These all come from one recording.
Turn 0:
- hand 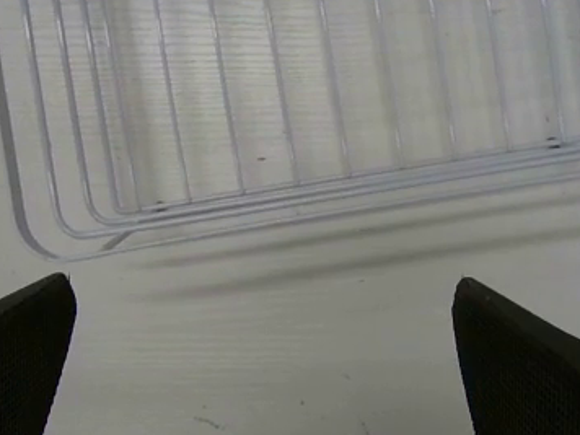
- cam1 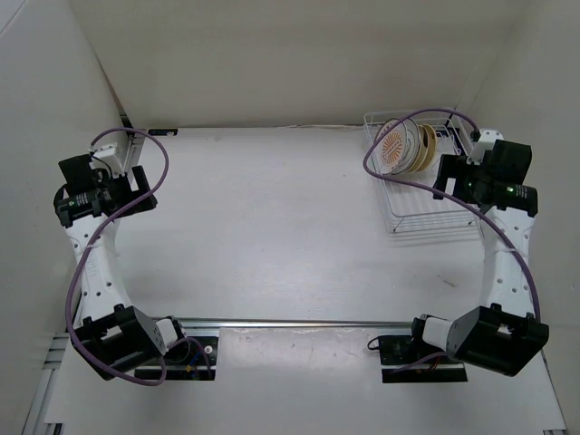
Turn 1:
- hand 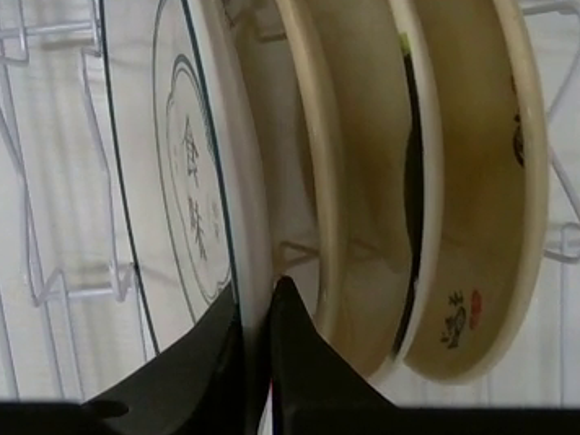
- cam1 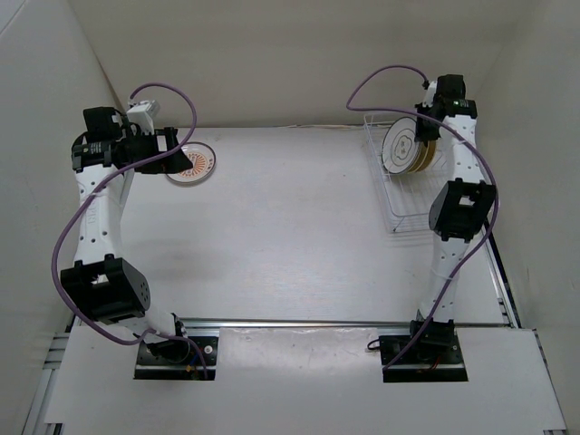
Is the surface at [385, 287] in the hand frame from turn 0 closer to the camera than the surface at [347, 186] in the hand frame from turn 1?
no
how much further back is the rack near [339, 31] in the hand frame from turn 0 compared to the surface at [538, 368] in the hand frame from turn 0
27.7 cm
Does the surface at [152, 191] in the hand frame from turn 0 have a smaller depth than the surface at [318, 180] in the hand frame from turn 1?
no
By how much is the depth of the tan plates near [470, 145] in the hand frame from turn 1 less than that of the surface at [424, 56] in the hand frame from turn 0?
21.3 cm
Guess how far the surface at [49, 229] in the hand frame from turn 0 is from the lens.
38.7 cm
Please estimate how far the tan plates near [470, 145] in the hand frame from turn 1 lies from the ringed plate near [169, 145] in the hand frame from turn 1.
9.1 cm
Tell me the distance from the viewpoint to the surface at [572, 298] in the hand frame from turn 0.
37.6 cm
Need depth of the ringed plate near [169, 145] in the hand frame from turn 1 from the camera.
19.9 cm
